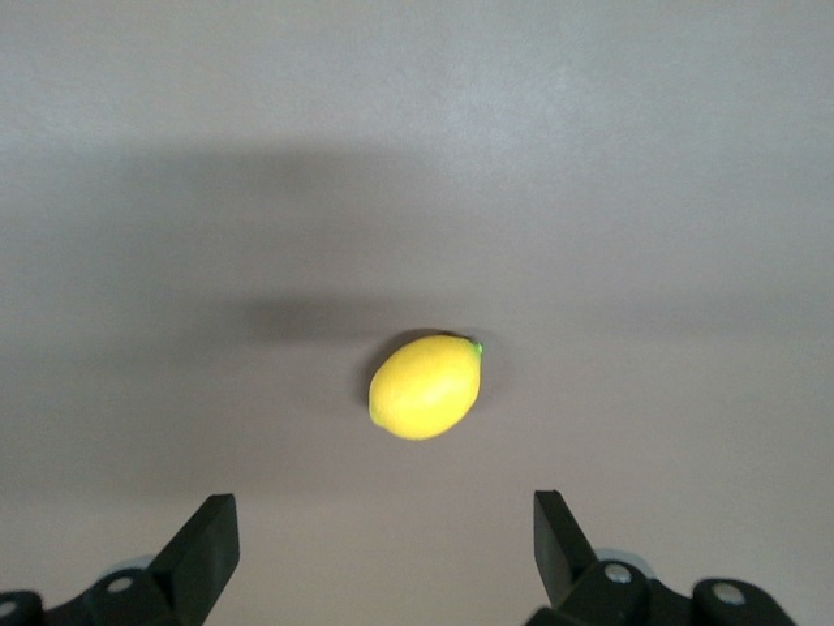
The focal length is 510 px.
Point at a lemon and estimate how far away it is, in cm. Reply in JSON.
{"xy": [424, 390], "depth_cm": 32.8}
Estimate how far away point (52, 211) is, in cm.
32.9
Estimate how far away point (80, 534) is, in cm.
41.0
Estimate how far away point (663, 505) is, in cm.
42.3
